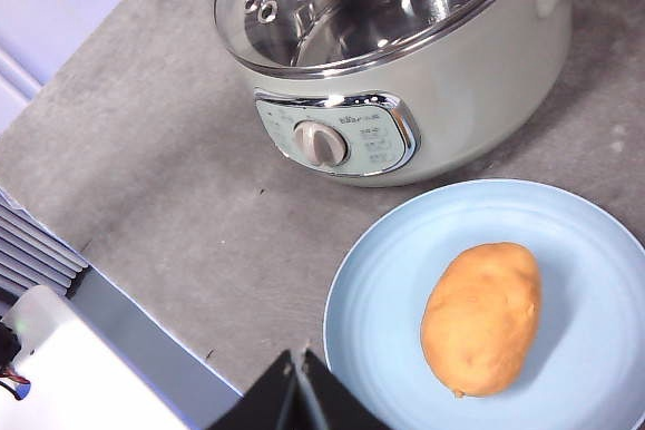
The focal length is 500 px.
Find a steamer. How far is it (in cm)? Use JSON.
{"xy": [489, 99], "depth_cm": 32.4}
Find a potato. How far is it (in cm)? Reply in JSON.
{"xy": [481, 319], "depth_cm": 27.4}
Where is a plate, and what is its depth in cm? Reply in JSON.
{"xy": [379, 324], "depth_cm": 35.5}
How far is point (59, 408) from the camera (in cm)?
44.5
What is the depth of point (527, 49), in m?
0.313
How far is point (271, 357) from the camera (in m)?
0.385
